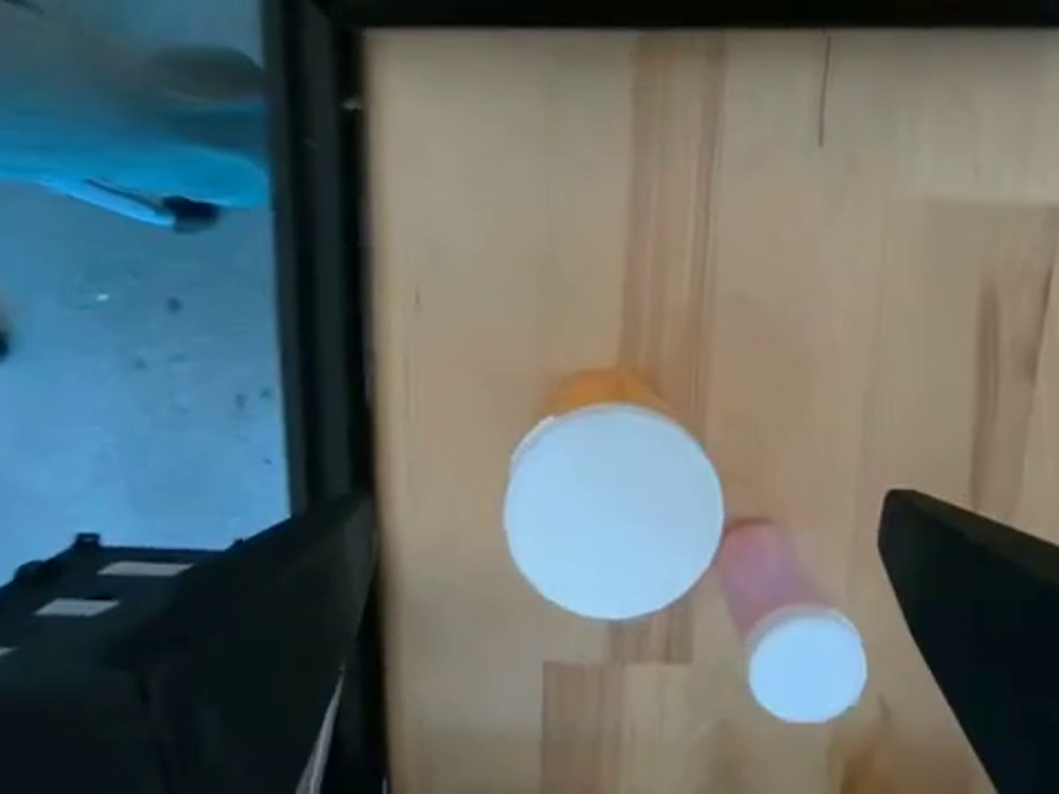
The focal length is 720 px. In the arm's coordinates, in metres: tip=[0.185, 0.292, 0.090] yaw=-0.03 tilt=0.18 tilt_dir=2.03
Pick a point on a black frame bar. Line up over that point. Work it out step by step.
Black frame bar: pixel (323, 287)
Going straight down, the gripper lands at: (647, 450)
Gap right in the picture ~ -0.094 m
Gap up in the picture ~ 0.028 m
Picture right, in the arm's axes = (cos(yaw), sin(yaw)) = (cos(-0.03), sin(-0.03)) = (1.000, -0.030)
Picture up, in the arm's axes = (-sin(yaw), cos(yaw)) = (0.030, 1.000)
Move = gap right * picture right + gap up * picture up = -0.094 * (1.000, -0.030) + 0.028 * (0.030, 1.000) = (-0.093, 0.031) m
New position = tip + move = (0.185, 0.292) + (-0.093, 0.031) = (0.092, 0.323) m
Length of the move = sqrt((-0.093)**2 + 0.031**2) = 0.098 m
Lined up before the move (within 0.02 m)? 0.098 >= 0.02, so no
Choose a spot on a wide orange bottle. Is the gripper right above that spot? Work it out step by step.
Wide orange bottle: pixel (616, 512)
Going straight down, the gripper lands at: (647, 450)
Gap right in the picture ~ -0.007 m
Gap up in the picture ~ -0.013 m
Picture right, in the arm's axes = (cos(yaw), sin(yaw)) = (cos(-0.03), sin(-0.03)) = (1.000, -0.030)
Picture up, in the arm's axes = (-sin(yaw), cos(yaw)) = (0.030, 1.000)
Move = gap right * picture right + gap up * picture up = -0.007 * (1.000, -0.030) + (-0.013) * (0.030, 1.000) = (-0.007, -0.013) m
New position = tip + move = (0.185, 0.292) + (-0.007, -0.013) = (0.178, 0.279) m
Length of the move = sqrt((-0.007)**2 + (-0.013)**2) = 0.015 m
Lined up (within 0.02 m)? 0.015 < 0.02, so yes
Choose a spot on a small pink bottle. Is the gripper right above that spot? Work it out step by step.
Small pink bottle: pixel (799, 649)
Going straight down, the gripper lands at: (647, 450)
Gap right in the picture ~ 0.034 m
Gap up in the picture ~ -0.046 m
Picture right, in the arm's axes = (cos(yaw), sin(yaw)) = (cos(-0.03), sin(-0.03)) = (1.000, -0.030)
Picture up, in the arm's axes = (-sin(yaw), cos(yaw)) = (0.030, 1.000)
Move = gap right * picture right + gap up * picture up = 0.034 * (1.000, -0.030) + (-0.046) * (0.030, 1.000) = (0.033, -0.047) m
New position = tip + move = (0.185, 0.292) + (0.033, -0.047) = (0.218, 0.245) m
Length of the move = sqrt(0.033**2 + (-0.047)**2) = 0.057 m
Lined up (within 0.02 m)? 0.057 >= 0.02, so no
